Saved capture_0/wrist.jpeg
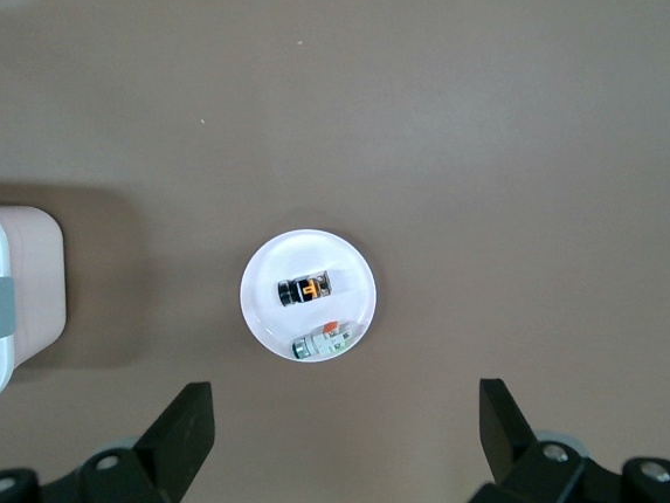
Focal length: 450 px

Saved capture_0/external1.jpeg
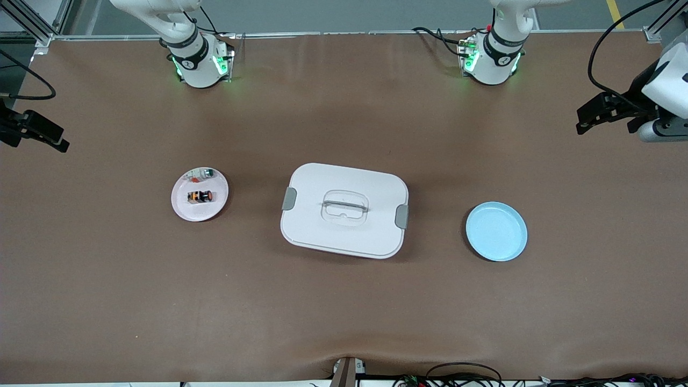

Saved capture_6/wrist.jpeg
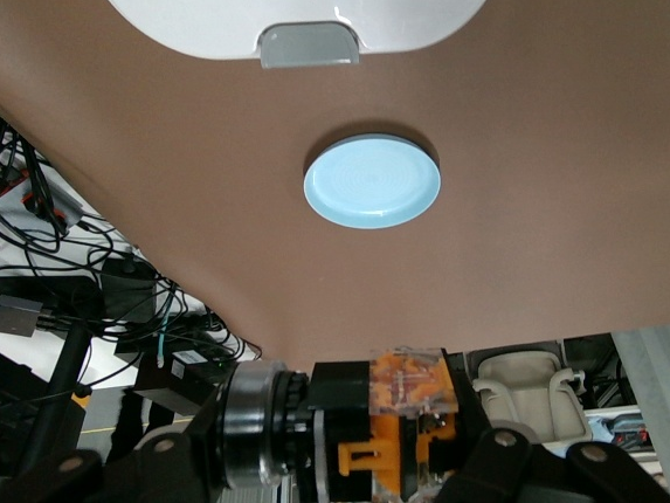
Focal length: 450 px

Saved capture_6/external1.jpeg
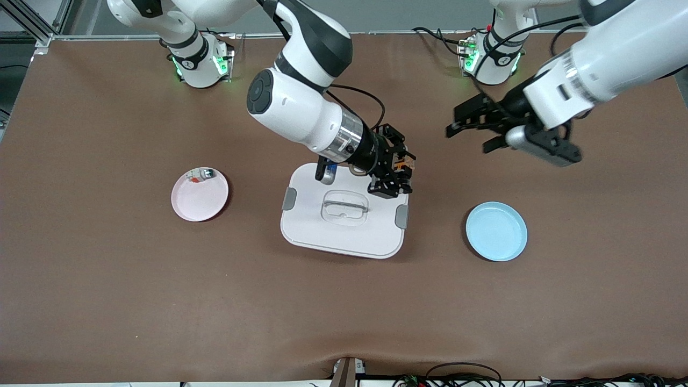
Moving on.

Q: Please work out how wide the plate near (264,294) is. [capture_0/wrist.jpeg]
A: Approximately 18.4 cm.
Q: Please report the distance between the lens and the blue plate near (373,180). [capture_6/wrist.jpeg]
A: That's 64.4 cm.
